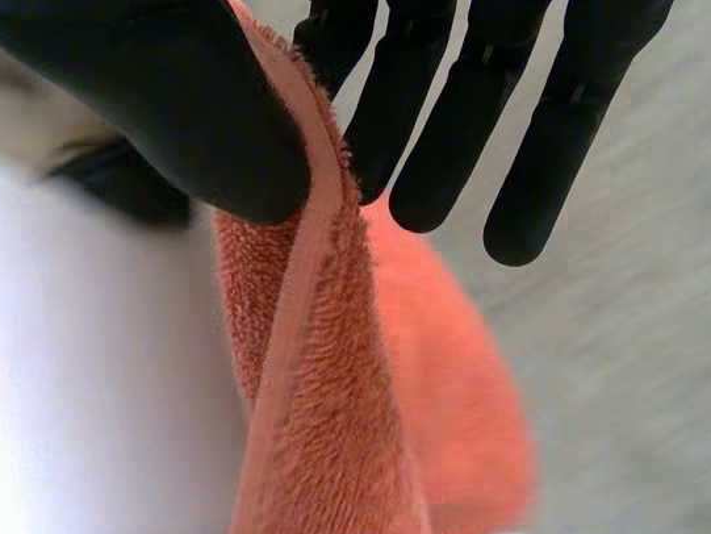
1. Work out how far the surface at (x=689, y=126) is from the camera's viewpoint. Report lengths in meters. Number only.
0.502
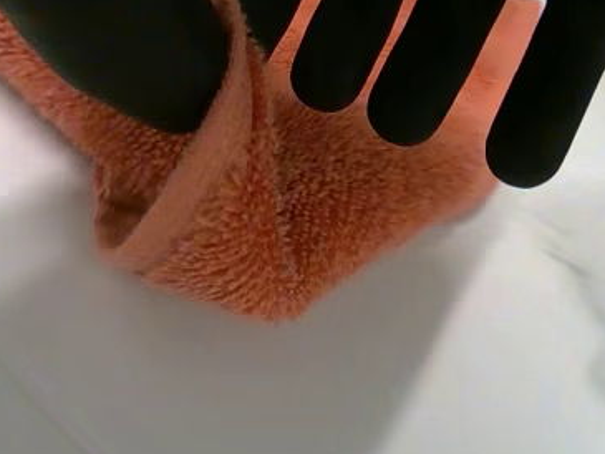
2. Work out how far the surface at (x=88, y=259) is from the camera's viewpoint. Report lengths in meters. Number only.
0.140
